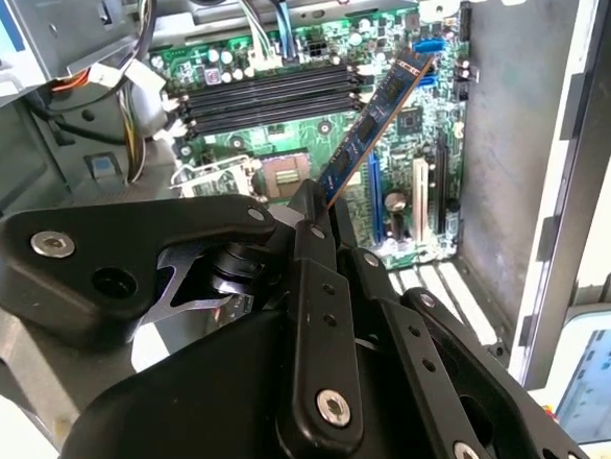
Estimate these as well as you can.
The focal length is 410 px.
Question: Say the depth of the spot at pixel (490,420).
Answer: 8.8 cm

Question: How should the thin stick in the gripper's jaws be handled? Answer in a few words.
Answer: Gently by its edges, avoiding the contacts.

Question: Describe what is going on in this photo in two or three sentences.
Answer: A black gripper is holding a memory module inside an open computer case. Behind it is a green circuit board with a row of long black slots, some blue and white connectors and a square processor socket. Bundles of cables hang at the upper left, and the grey metal walls of the case surround the board.

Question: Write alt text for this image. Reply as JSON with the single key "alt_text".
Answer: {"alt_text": "A black gripper holding a memory module over a green motherboard in an open computer case"}

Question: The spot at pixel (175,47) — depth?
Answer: 30.7 cm

